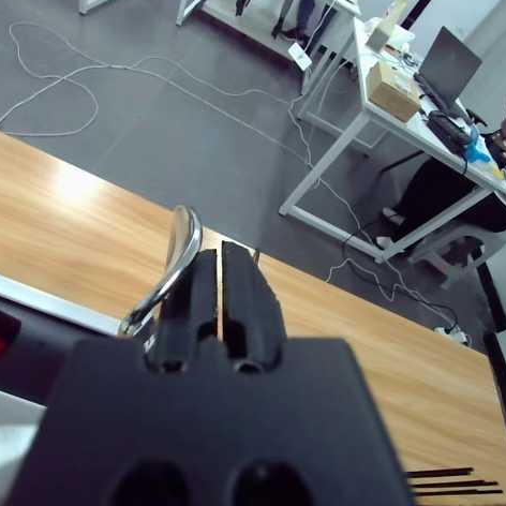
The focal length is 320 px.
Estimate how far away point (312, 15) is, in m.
3.041
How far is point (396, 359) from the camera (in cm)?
60.0
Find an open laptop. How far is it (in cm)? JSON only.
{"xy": [449, 65], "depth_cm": 161.2}
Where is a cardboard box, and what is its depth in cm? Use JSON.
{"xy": [392, 85], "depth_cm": 126.3}
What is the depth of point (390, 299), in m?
1.887
